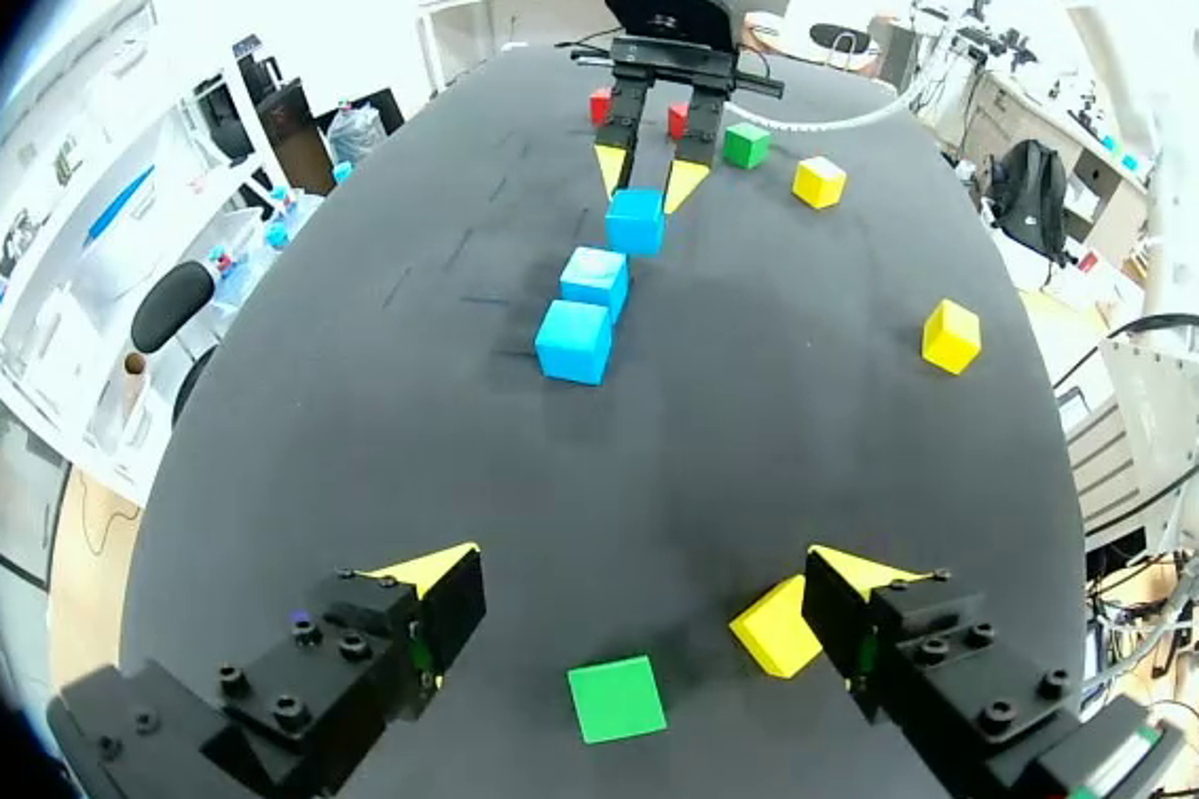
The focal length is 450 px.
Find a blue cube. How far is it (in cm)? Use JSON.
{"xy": [572, 337], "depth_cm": 21.4}
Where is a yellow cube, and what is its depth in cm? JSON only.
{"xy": [952, 343], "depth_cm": 22.3}
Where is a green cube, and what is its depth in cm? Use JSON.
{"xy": [614, 696], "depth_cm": 13.2}
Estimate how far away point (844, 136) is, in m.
0.41
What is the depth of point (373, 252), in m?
0.30
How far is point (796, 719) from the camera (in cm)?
14.6
